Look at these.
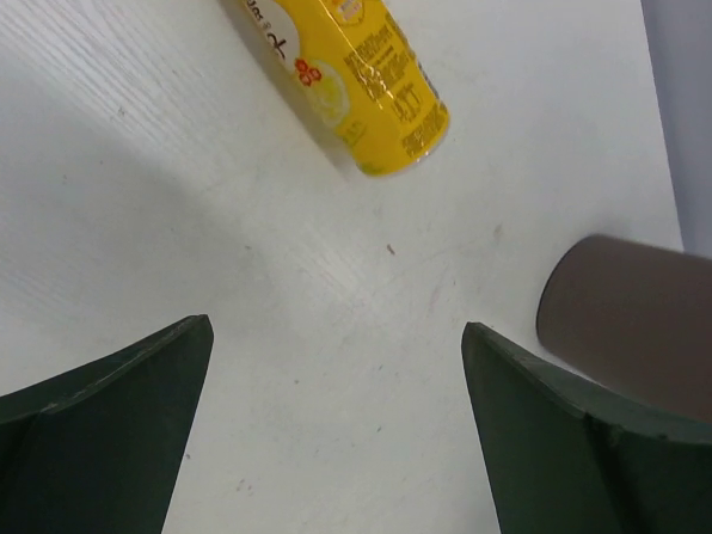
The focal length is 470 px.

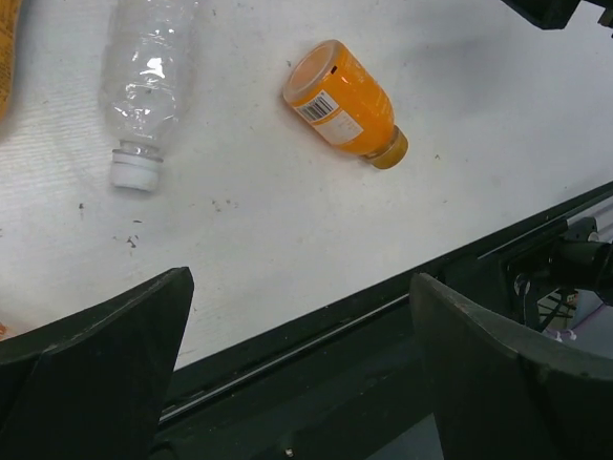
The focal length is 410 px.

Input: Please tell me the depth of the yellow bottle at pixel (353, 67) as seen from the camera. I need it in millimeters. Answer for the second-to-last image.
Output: 247
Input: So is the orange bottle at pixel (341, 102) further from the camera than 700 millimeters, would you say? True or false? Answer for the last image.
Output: false
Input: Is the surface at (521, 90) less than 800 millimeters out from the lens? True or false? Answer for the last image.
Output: true
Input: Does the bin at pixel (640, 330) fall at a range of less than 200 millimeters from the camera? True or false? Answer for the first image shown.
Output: false
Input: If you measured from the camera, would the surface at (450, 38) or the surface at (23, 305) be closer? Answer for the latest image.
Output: surface at (23, 305)
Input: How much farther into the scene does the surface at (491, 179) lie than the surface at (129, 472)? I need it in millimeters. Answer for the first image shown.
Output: 333
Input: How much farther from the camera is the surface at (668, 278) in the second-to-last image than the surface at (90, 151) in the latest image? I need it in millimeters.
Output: 151
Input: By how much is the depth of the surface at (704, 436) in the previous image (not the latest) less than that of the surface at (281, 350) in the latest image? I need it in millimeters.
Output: 311
